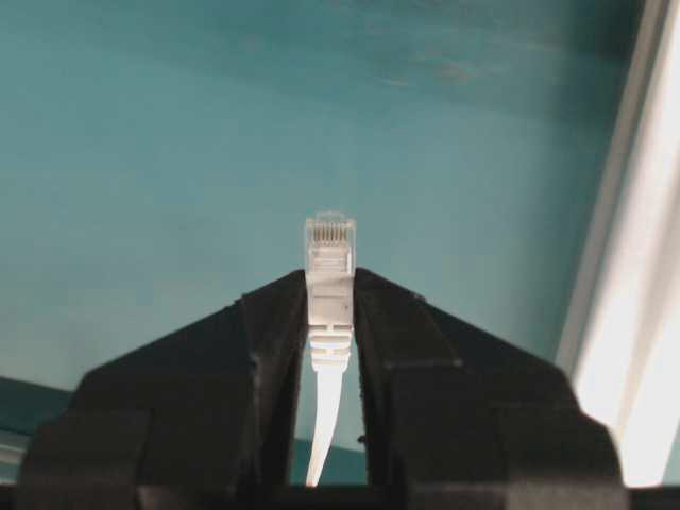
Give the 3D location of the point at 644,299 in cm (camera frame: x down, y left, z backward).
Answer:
(1.1, -9.8, -21.9)

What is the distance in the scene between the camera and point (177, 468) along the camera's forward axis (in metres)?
0.069

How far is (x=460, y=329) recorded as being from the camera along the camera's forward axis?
10.4cm

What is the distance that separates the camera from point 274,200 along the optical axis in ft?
0.766

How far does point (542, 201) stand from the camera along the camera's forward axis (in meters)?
0.226

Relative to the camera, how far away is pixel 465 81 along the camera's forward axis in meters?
0.220

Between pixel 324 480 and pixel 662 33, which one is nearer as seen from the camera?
pixel 662 33

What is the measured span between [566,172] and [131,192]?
146mm

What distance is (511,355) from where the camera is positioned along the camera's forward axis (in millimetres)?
94

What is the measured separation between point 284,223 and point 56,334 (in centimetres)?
9.5

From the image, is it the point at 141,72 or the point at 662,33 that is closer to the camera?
the point at 662,33

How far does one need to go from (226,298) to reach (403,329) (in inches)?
5.78

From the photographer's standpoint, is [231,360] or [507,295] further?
[507,295]

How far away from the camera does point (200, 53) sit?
22.5 cm

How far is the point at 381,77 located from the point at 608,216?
0.085m

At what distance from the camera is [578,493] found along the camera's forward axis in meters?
0.068

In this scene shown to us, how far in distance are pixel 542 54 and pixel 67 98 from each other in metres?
0.156

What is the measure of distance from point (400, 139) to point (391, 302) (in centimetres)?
11.8

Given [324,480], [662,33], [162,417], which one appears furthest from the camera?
[324,480]

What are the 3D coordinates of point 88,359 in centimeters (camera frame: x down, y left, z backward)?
(3.5, 9.1, -25.4)

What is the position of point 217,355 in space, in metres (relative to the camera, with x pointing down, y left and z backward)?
(0.012, 0.016, -0.092)

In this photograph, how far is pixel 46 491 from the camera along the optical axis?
6.7cm

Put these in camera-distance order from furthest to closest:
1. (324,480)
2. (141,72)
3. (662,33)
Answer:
1. (324,480)
2. (141,72)
3. (662,33)
